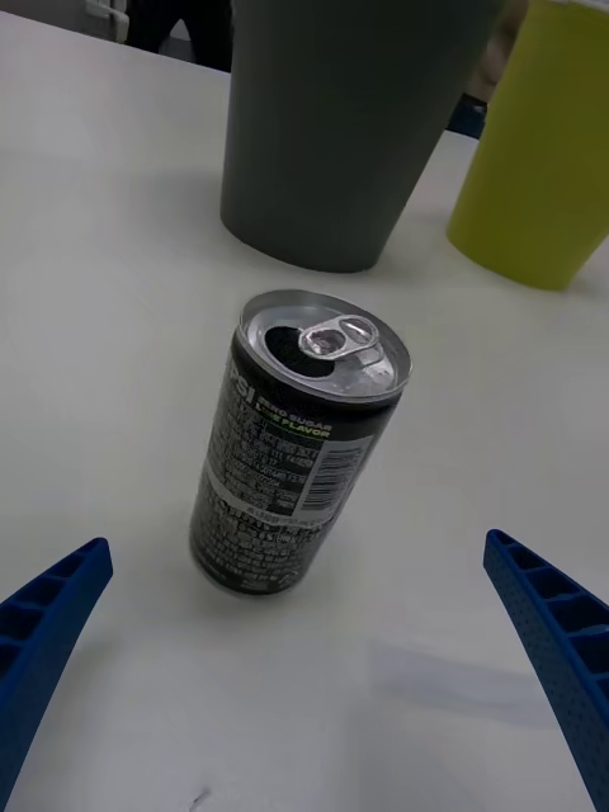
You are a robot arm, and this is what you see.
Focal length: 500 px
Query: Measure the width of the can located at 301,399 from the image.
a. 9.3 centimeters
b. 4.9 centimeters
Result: b
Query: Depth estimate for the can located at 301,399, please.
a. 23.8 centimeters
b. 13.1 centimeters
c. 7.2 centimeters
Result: b
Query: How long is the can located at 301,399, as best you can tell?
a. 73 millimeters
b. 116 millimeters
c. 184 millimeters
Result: b
